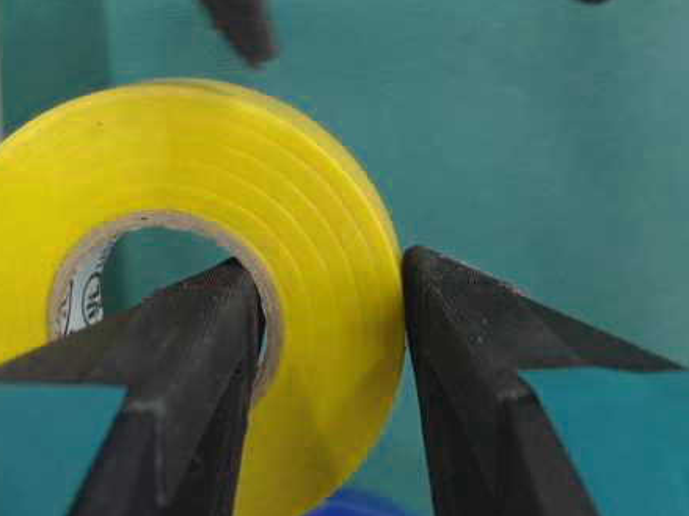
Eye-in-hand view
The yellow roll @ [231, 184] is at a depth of 14.2 centimeters.
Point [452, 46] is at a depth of 22.7 centimeters.
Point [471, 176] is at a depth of 22.5 centimeters.
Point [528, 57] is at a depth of 22.7 centimeters.
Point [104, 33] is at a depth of 22.8 centimeters.
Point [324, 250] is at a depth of 14.4 centimeters.
